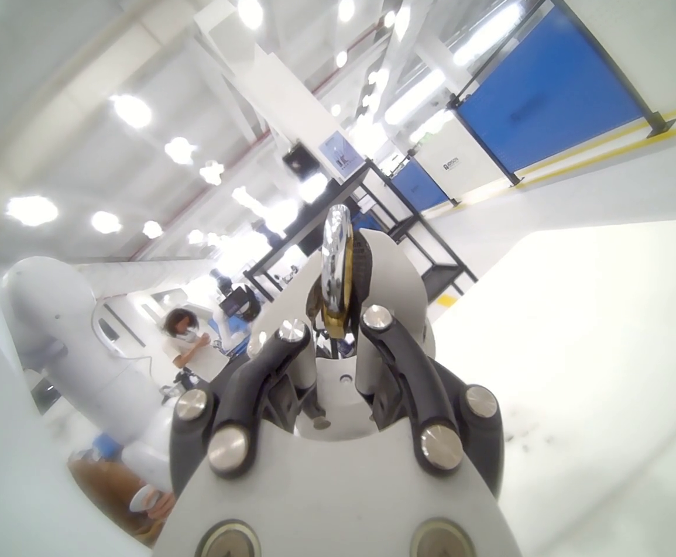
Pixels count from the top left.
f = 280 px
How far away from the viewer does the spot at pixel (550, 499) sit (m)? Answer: 0.25 m
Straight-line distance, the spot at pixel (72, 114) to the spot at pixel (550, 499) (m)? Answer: 3.68 m
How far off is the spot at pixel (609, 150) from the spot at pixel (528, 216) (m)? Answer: 0.67 m
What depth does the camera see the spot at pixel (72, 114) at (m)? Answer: 2.29 m
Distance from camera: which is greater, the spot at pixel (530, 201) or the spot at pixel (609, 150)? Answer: the spot at pixel (530, 201)
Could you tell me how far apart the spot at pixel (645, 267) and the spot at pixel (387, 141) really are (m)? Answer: 5.67 m
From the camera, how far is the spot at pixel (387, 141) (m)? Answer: 5.29 m
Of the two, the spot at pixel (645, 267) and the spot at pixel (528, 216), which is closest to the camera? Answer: the spot at pixel (645, 267)
